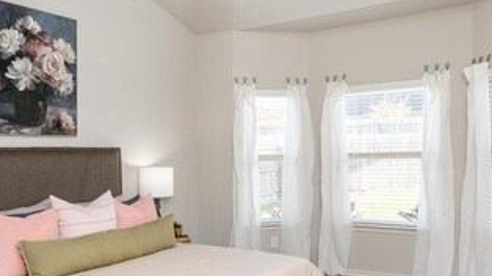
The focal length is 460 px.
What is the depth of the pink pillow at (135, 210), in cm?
356.2
